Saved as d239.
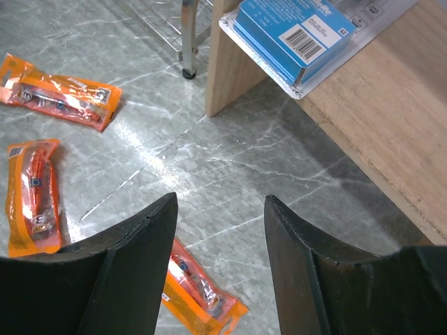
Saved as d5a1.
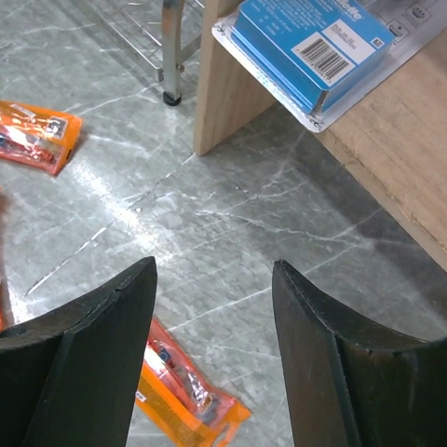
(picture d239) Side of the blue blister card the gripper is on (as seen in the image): left
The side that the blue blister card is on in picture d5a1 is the right.
